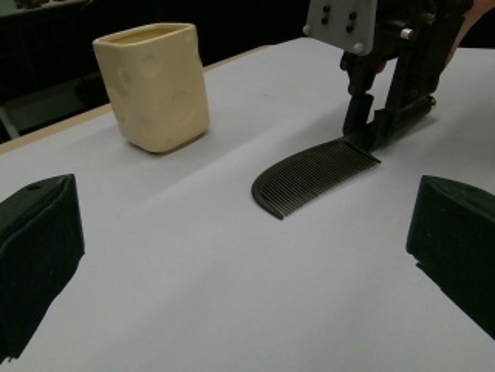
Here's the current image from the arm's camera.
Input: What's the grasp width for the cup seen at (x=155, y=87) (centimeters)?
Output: 9.5 cm.
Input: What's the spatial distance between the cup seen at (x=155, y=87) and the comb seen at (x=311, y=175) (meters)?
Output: 0.160 m.
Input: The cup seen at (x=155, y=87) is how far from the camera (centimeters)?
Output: 30.6 cm.
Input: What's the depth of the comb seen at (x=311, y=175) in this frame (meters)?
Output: 0.279 m.
